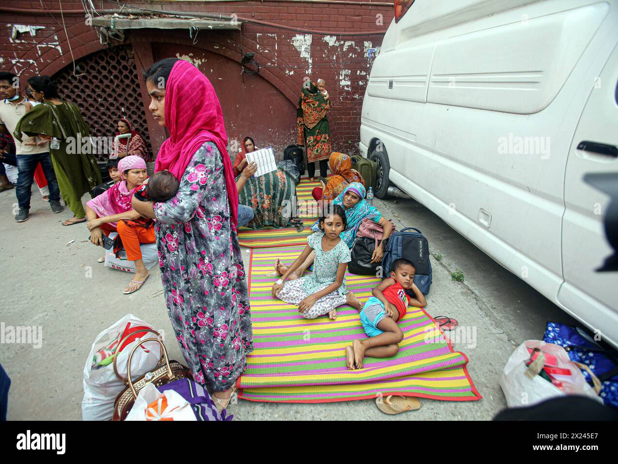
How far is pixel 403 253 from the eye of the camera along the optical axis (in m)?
3.06

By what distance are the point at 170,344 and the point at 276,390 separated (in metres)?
0.98

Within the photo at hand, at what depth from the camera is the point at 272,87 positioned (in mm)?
6878

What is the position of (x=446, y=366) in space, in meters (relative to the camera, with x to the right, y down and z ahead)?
(0.98, 0.95, 2.22)

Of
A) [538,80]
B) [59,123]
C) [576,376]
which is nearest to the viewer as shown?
[576,376]

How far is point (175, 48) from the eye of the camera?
6284 mm

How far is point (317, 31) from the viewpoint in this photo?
6.52 meters

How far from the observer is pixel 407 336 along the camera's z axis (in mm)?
2520

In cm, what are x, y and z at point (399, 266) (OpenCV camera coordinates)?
(81, 31, 280)

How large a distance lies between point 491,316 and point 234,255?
236cm

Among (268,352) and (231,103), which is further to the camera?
(231,103)

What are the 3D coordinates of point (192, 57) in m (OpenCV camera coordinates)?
(-2.39, -3.58, 6.36)

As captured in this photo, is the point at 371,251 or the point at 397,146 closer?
the point at 371,251

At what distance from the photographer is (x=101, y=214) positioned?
123 inches

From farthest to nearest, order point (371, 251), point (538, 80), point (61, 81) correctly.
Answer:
point (61, 81)
point (371, 251)
point (538, 80)

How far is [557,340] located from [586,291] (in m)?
0.42

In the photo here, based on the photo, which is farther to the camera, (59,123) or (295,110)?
(295,110)

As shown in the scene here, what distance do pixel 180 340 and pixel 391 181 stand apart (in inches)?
168

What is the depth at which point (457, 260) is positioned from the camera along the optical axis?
3672 mm

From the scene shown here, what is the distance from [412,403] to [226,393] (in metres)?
1.20

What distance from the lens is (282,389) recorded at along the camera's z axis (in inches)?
82.5

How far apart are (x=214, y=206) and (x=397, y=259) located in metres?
1.83

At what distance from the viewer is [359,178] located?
14.7 feet
